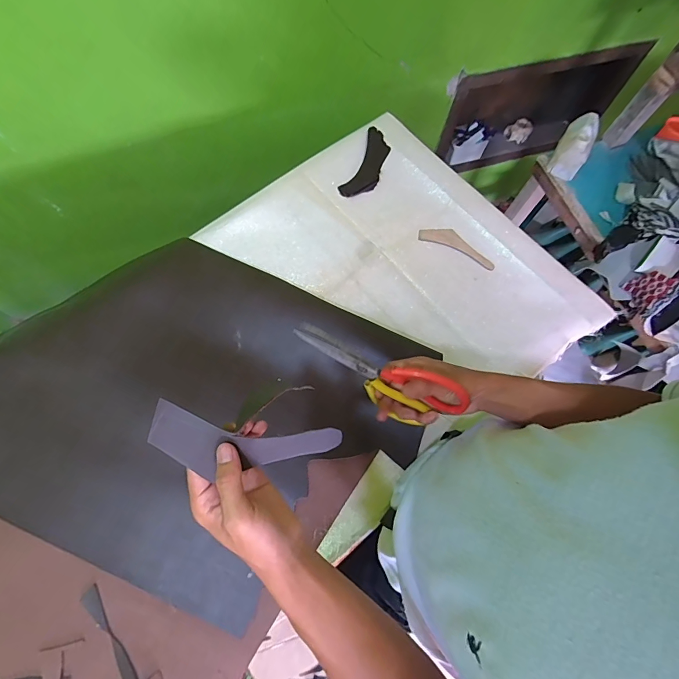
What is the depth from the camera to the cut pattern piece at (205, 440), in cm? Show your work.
Edges: (154, 412), (341, 443)
True size across the view ~ 15.9 cm
Size in pixels = sqrt((341 - 154)**2 + (443 - 412)**2) = 190 px
Focal length ~ 390 px
Distance from the camera = focal length * true size / size in pixels = 390 * 15.9 / 190 = 32.6 cm
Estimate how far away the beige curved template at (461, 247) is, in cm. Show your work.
Edges: (418, 231), (494, 264)
True size across the view ~ 15.6 cm
Size in pixels = sqrt((494 - 418)**2 + (264 - 231)**2) = 83 px
Distance from the camera = focal length * true size / size in pixels = 390 * 15.6 / 83 = 73.3 cm
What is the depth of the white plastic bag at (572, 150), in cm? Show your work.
Edges: (594, 112), (556, 178)
True size across the view ~ 17.9 cm
Size in pixels = sqrt((594 - 556)**2 + (178 - 112)**2) = 76 px
Distance from the camera = focal length * true size / size in pixels = 390 * 17.9 / 76 = 91.9 cm
